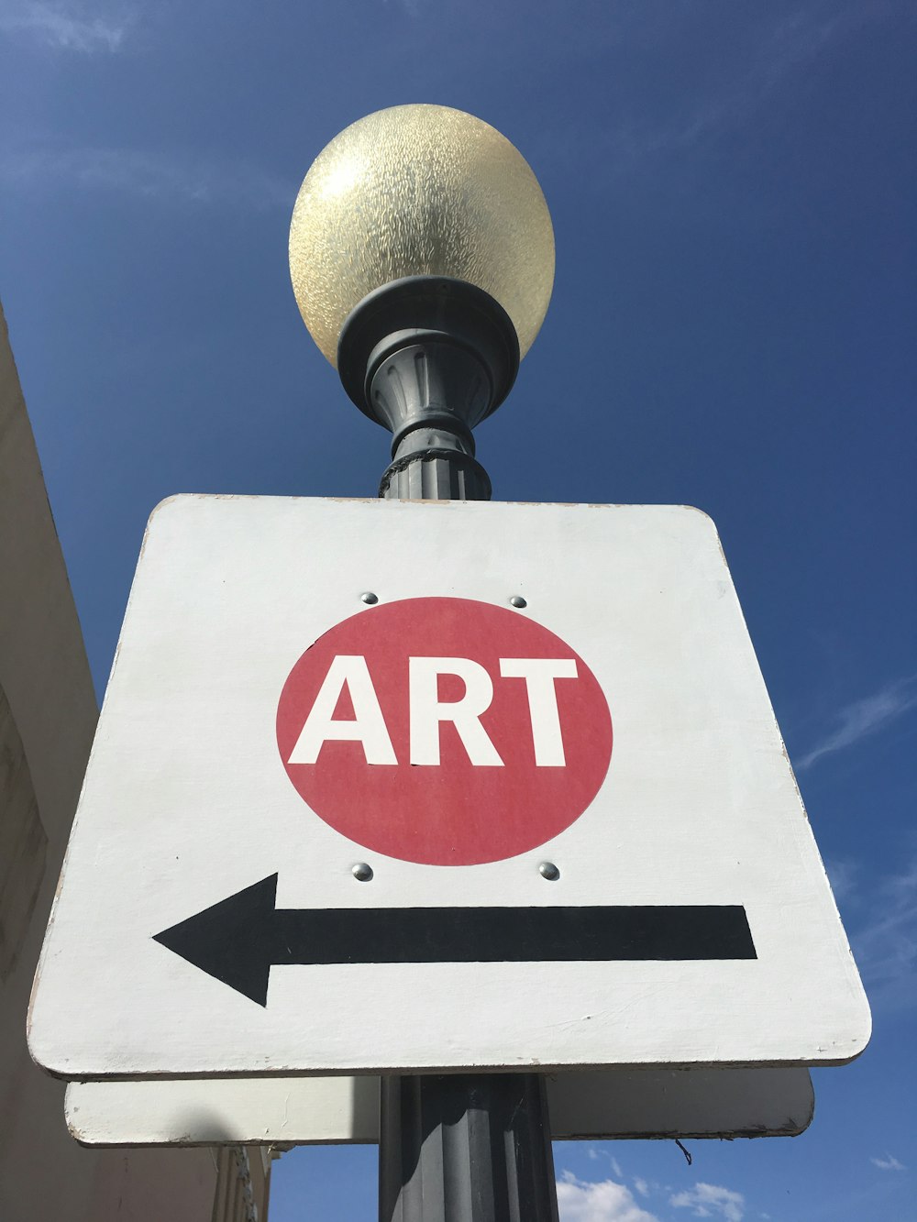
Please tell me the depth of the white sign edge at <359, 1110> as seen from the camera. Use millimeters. about 1071 mm
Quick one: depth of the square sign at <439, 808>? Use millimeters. about 896 mm
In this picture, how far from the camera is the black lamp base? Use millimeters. about 1377 mm
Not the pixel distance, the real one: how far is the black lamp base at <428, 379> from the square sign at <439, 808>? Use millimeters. about 659 mm
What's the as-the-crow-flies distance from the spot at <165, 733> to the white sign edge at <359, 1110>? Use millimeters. about 434 mm
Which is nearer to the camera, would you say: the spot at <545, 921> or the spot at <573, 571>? the spot at <545, 921>
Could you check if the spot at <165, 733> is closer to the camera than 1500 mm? yes
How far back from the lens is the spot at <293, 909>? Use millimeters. about 828 mm
